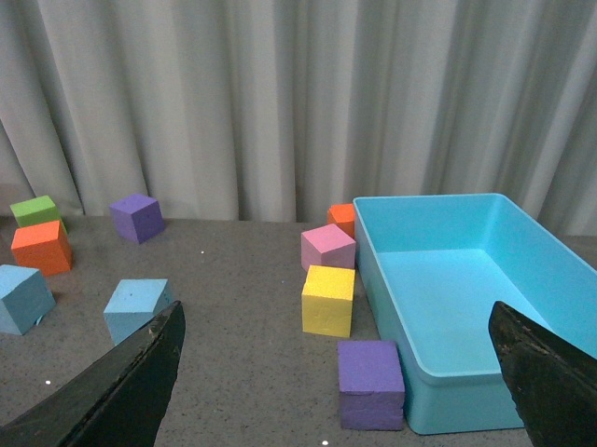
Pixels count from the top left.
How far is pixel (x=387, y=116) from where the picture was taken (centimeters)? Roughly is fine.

67cm.

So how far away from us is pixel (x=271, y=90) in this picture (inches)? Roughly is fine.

23in.

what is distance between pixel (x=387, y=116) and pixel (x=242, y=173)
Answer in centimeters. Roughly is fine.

29cm.

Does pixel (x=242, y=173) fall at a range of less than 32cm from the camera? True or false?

False.

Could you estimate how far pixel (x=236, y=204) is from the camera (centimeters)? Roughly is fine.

73cm.

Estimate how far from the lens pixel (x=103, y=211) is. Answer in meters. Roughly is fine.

0.73m.

